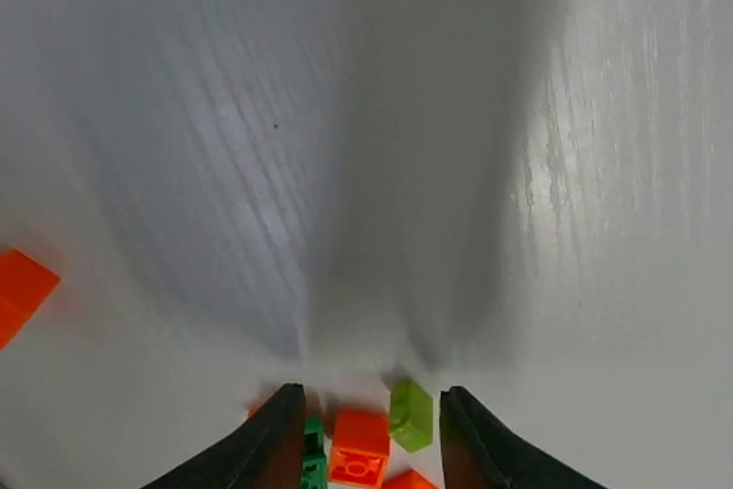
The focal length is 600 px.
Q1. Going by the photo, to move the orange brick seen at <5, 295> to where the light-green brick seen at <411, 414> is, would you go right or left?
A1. Right

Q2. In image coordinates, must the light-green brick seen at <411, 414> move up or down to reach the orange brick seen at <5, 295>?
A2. Up

